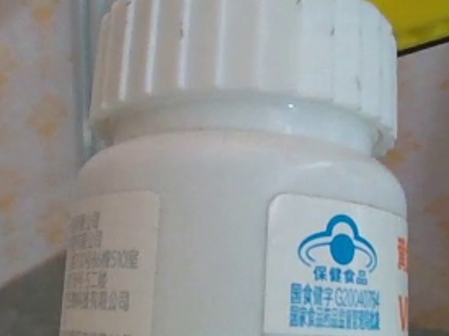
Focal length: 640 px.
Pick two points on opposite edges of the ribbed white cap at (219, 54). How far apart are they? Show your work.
Physical size ≈ 3.8 cm
Edge pixels: (98, 47), (395, 66)
Size in the image = sqrt((395 - 98)^2 + (66 - 47)^2) = 298 px
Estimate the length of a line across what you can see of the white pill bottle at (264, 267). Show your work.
Physical size ≈ 3.9 cm
Edge pixels: (68, 264), (406, 270)
Size in the image = sqrt((406 - 68)^2 + (270 - 264)^2) = 338 px
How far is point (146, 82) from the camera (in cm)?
7.3
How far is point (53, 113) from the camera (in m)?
0.716
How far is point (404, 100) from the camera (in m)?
0.619
